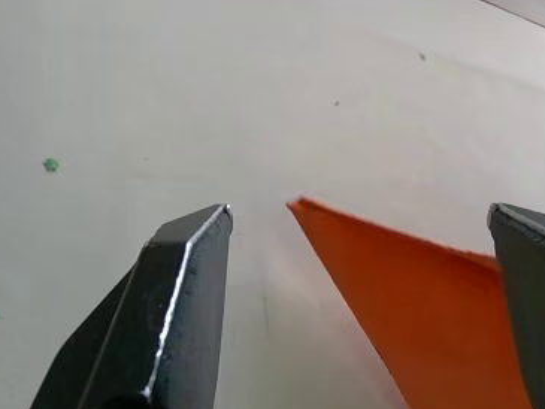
The camera sees the surface at (x=238, y=157) at a depth of 17.9 centimetres.
The surface at (x=139, y=23) sits 18.1 centimetres from the camera.
The distance separating the surface at (x=139, y=23) and the surface at (x=147, y=85) is roughly 2.3 centimetres.
Seen from the camera, of the surface at (x=39, y=230) and the surface at (x=474, y=173) the further one is the surface at (x=474, y=173).
